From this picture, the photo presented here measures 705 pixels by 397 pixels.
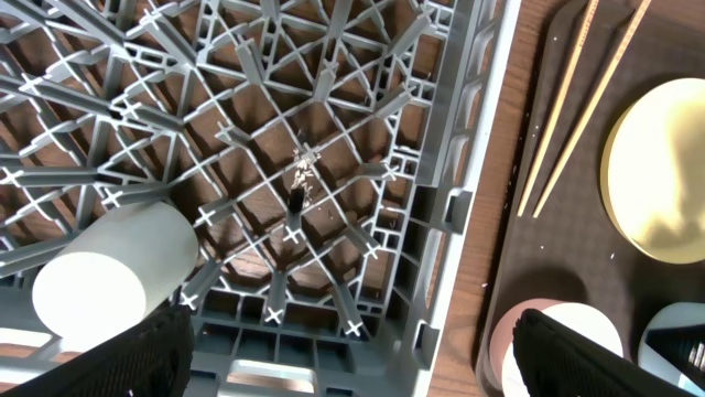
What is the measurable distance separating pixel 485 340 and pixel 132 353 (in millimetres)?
336

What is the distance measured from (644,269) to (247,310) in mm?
410

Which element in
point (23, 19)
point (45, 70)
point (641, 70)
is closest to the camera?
point (23, 19)

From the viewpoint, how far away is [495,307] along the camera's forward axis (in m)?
0.342

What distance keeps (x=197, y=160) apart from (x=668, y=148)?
1.507 ft

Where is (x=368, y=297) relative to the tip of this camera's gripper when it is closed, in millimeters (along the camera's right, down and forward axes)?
(13, 56, 234)

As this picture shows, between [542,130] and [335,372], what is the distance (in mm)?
289

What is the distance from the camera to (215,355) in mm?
255

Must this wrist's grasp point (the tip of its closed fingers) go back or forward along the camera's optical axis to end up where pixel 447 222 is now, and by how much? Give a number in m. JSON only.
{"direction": "forward", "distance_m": 0.159}

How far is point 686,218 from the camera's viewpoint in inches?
14.90

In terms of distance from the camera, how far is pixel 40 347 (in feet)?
0.737

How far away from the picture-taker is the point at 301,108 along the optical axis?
30.1 centimetres

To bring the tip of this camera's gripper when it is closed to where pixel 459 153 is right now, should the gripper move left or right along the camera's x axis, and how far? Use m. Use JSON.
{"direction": "right", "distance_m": 0.076}

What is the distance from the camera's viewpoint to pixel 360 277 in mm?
318

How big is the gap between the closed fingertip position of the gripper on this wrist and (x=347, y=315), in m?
0.165

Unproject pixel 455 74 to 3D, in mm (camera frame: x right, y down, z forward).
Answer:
(81, -100, 287)

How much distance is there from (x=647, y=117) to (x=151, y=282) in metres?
0.465

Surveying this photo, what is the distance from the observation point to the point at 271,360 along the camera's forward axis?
10.85 inches

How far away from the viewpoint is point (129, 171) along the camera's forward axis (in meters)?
0.284

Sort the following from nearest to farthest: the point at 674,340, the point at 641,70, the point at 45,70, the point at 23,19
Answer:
the point at 23,19
the point at 45,70
the point at 674,340
the point at 641,70

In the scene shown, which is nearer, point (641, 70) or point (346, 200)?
point (346, 200)

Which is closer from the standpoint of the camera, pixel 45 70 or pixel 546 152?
pixel 45 70

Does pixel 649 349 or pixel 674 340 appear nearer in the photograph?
pixel 674 340

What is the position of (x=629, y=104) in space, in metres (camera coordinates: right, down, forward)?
(0.278, -0.096, 0.359)

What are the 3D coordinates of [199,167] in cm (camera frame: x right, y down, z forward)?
(-12.3, -2.5, 28.3)

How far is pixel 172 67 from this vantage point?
0.280 meters

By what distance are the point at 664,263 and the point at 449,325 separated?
25.0cm
